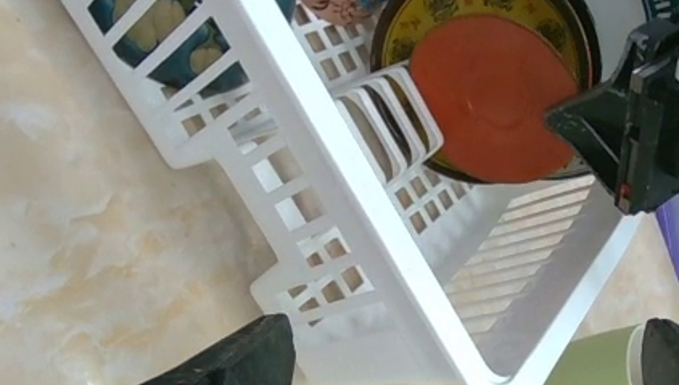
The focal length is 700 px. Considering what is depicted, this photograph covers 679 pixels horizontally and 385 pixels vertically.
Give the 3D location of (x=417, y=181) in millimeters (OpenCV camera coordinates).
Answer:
(58, -8, 507)

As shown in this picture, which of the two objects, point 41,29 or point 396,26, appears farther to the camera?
point 396,26

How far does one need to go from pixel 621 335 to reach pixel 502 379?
0.723 feet

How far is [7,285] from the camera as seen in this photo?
32.4cm

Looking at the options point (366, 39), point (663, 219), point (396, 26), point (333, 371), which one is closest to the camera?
point (333, 371)

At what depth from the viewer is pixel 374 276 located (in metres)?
0.285

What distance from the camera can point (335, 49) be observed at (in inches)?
19.26

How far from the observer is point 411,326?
283mm

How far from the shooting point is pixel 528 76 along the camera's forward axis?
43.1 centimetres

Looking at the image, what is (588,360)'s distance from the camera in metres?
0.474

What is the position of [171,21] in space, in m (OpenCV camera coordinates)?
(-0.078, -0.081, 0.360)

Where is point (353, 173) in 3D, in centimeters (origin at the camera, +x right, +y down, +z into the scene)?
(0.6, -0.7, 27.0)

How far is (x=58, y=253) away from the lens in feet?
1.123

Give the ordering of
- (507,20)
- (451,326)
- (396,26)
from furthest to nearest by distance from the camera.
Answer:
(396,26), (507,20), (451,326)

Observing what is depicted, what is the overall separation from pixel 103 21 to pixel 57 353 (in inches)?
6.14

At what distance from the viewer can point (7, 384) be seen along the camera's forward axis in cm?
31.0

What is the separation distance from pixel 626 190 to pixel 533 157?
10.5cm

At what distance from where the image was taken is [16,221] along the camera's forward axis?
336 mm

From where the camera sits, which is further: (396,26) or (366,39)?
(366,39)

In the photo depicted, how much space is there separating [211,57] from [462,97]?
16.3cm

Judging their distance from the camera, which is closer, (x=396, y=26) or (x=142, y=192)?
(x=142, y=192)

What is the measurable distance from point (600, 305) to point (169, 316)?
1.432 feet

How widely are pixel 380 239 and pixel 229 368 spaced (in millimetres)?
161
